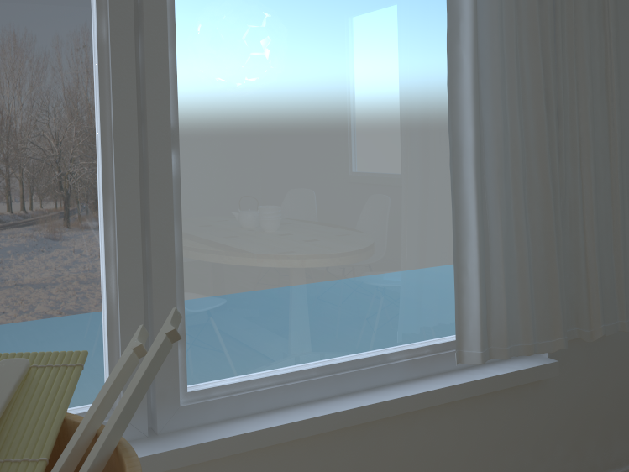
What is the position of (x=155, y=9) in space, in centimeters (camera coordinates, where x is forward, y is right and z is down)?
(188, -41, -59)

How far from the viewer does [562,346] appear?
2.41m

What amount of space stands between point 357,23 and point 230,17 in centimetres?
42

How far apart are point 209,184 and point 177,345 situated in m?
0.44

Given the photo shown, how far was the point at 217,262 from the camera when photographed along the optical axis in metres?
2.08

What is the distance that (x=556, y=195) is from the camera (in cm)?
241

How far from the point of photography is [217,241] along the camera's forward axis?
2.07m

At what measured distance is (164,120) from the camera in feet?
6.31

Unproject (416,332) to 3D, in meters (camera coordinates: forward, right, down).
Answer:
(2.45, 0.33, 0.31)

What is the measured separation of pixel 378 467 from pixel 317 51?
1.25 meters

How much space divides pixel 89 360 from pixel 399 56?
4.19 ft

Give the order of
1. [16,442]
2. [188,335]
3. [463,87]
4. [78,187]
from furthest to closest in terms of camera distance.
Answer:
[463,87] → [188,335] → [78,187] → [16,442]

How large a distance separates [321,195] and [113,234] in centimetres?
63

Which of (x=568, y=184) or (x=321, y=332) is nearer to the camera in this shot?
(x=321, y=332)

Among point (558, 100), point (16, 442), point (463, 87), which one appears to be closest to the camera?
point (16, 442)

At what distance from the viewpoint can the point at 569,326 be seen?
253cm

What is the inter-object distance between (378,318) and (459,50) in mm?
868

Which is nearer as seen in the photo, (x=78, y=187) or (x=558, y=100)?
(x=78, y=187)

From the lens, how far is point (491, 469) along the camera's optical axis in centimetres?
253

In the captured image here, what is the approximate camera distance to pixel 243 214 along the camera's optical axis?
2.10m

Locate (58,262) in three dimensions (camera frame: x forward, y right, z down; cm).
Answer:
(187, -64, 7)

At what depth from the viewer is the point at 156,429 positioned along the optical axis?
6.61 feet

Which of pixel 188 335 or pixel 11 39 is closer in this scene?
pixel 11 39
